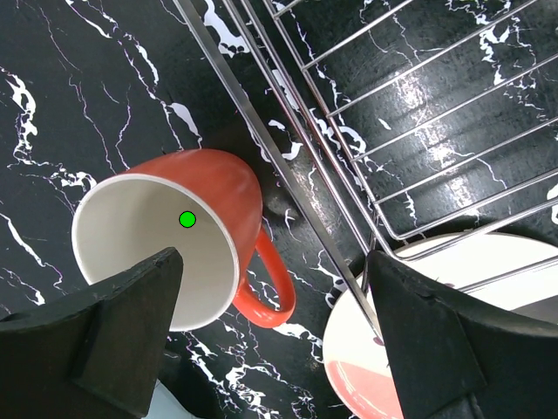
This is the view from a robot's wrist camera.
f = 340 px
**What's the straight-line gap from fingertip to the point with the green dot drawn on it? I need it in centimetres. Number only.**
11

